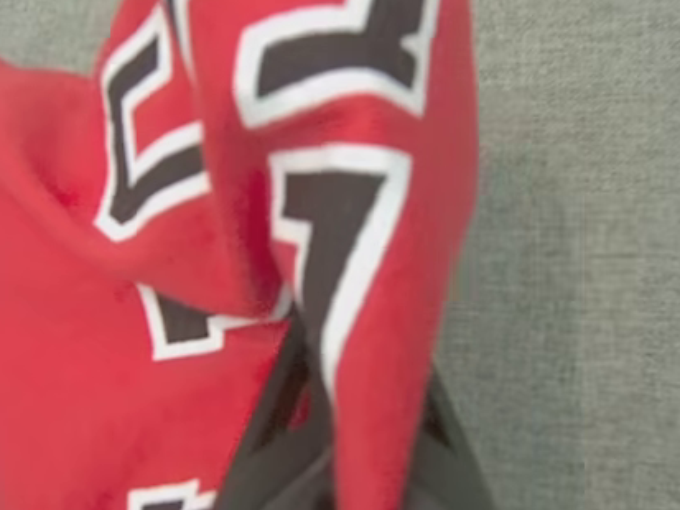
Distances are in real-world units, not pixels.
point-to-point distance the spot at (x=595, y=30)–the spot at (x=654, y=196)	4.3 cm
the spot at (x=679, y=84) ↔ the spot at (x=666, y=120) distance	0.9 cm
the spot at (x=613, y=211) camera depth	17.2 cm
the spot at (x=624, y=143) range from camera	17.5 cm
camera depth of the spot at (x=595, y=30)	18.6 cm
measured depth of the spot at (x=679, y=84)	17.6 cm
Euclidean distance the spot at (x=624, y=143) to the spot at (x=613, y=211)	1.5 cm
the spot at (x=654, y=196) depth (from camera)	17.0 cm
